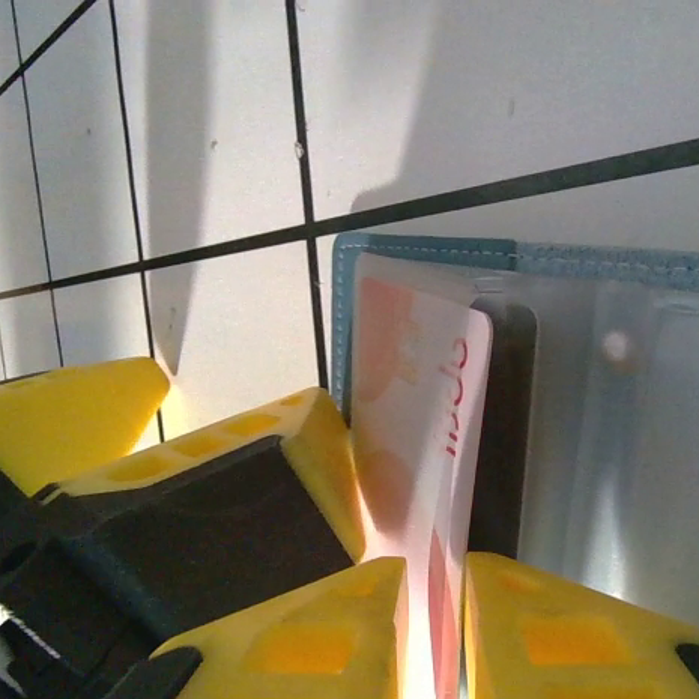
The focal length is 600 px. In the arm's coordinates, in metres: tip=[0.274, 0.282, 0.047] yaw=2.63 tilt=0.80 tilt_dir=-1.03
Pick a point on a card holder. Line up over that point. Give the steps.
Card holder: at (647, 453)
Where the gripper would land: (543, 526)
Gap right in the image ≈ 0.020 m
Gap up in the image ≈ 0.017 m
Image right, in the arm's axes = (cos(yaw), sin(yaw)) = (cos(2.63), sin(2.63)) = (-0.872, 0.490)
Image up, in the arm's axes = (-sin(yaw), cos(yaw)) = (-0.490, -0.872)
Move = gap right × image right + gap up × image up = 0.020 × (-0.872, 0.490) + 0.017 × (-0.490, -0.872) = (-0.026, -0.005) m
New position = tip + move = (0.274, 0.282) + (-0.026, -0.005) = (0.248, 0.277) m
Distance to move = √((-0.026)² + (-0.005)²) = 0.026 m
Already lined up (within 0.02 m)? 0.026 ≥ 0.02, so no
